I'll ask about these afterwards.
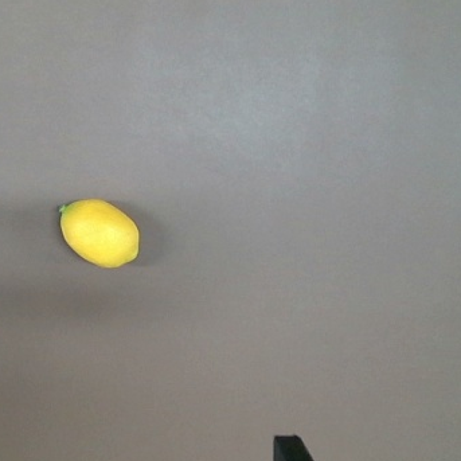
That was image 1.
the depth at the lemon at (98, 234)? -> 20.6 in.
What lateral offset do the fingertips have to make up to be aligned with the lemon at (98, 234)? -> 1.7 in left.
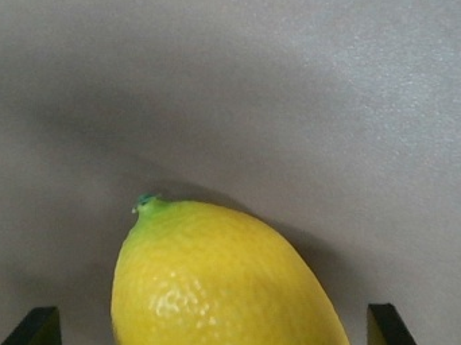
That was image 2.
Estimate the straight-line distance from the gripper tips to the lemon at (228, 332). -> 1.1 in.
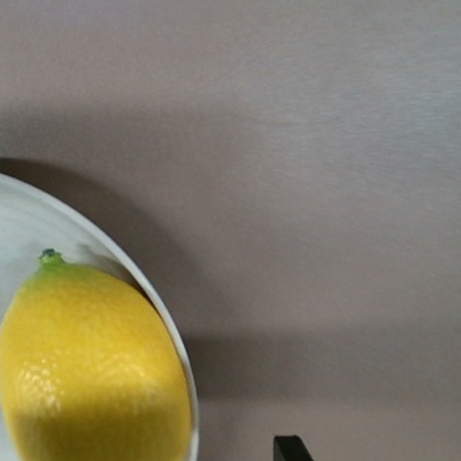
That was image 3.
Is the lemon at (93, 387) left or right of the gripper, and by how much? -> 0.3 in left.
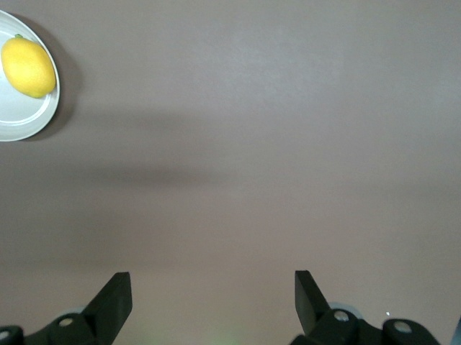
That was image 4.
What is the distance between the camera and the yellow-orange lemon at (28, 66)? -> 15.7 in.
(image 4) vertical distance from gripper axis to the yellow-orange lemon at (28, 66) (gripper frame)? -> 7.3 in up.
